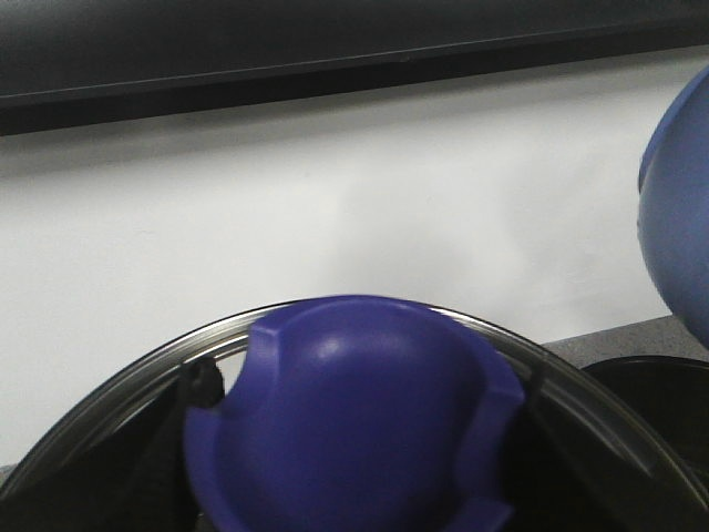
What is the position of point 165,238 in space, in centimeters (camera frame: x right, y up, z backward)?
(-14.7, 0.4, -42.5)

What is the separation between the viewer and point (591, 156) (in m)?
0.488

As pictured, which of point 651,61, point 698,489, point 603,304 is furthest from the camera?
point 603,304

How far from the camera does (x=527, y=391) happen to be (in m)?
0.098

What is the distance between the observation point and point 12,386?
1.487 feet

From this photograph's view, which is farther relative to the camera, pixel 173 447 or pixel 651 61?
pixel 651 61

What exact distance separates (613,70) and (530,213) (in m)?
0.135

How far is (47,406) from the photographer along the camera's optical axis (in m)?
0.470

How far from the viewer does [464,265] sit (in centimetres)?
51.0

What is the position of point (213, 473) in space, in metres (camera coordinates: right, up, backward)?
(-0.022, -0.036, -0.085)

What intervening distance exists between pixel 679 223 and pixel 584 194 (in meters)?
0.318

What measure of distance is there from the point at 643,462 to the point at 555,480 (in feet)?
0.259

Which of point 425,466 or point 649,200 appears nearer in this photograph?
point 425,466

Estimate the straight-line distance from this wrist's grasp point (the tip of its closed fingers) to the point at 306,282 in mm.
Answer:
362

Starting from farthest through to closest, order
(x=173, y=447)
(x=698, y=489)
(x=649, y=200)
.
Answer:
(x=649, y=200) → (x=698, y=489) → (x=173, y=447)

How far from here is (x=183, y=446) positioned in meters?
0.090

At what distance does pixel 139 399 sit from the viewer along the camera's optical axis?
0.160 metres

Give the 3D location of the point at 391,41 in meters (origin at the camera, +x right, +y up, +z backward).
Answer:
(0.023, 0.126, -0.341)

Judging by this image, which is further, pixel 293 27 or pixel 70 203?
pixel 70 203

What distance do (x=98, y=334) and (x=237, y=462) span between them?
0.409 metres

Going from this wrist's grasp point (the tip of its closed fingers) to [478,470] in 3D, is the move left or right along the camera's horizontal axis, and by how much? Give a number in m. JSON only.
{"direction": "right", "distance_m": 0.022}

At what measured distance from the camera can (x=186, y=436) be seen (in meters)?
0.090

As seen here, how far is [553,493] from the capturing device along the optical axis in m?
0.082

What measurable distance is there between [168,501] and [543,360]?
11.3cm

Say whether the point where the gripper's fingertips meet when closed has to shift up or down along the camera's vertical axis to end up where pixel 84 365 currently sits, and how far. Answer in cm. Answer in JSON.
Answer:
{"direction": "down", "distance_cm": 6.8}

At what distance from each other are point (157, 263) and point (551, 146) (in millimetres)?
342

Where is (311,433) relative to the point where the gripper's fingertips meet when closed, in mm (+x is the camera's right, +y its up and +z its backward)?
(-7, -2, 17)
